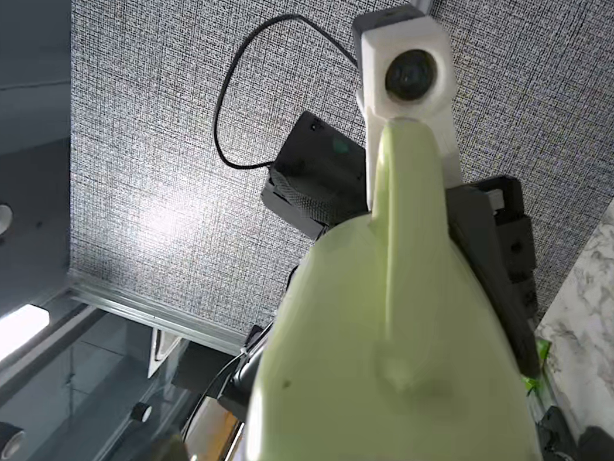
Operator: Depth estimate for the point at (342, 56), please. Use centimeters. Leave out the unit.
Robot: 65.2
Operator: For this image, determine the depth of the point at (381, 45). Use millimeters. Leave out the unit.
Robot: 146
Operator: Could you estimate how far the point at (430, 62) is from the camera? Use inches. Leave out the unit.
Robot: 5.9
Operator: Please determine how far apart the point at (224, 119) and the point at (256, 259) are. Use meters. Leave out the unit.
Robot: 0.263
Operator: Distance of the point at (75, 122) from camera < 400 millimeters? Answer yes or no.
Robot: no
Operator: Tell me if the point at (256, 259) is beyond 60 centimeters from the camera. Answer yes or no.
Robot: yes
